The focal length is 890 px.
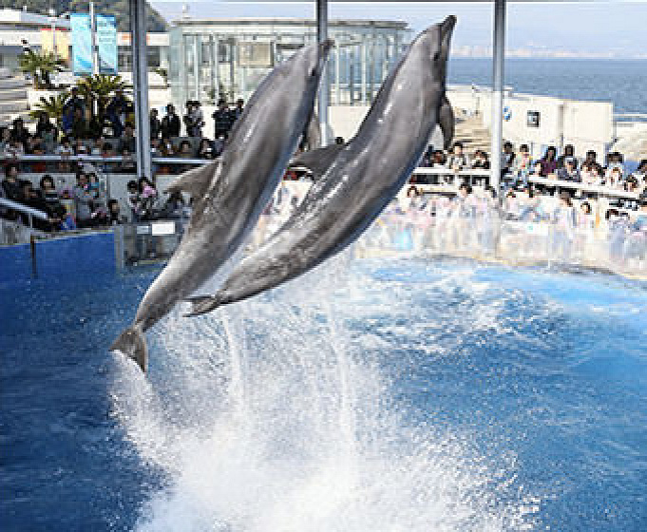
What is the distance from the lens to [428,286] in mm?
11141

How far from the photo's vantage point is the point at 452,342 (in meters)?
9.34

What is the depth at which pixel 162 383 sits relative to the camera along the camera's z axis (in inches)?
327

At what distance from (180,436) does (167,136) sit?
8631mm

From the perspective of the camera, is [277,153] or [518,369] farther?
[518,369]

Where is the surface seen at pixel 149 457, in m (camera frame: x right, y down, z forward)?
(-1.34, 1.48, 6.85)

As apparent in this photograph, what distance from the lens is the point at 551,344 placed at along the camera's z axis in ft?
30.7

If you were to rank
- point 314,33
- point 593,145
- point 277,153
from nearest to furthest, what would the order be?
point 277,153
point 314,33
point 593,145

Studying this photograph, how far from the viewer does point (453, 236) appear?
37.7ft

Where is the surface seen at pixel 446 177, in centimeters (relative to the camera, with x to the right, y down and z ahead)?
(191, -138, 1385)

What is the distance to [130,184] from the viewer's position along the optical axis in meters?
12.3

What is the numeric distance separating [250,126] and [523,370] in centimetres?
522

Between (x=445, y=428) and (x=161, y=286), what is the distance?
3653 millimetres

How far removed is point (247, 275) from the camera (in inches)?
167

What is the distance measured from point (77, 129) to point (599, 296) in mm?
8787

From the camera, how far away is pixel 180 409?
7.66m

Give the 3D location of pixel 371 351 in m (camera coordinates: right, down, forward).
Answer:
(0.50, 0.88, 9.09)

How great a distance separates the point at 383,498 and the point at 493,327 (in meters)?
4.03

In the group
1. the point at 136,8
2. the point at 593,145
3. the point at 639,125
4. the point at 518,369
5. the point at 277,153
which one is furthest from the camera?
the point at 639,125

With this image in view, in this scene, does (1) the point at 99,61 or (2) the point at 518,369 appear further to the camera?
(1) the point at 99,61

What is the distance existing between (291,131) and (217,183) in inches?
17.4

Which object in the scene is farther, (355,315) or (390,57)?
(390,57)

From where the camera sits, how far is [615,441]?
718 centimetres
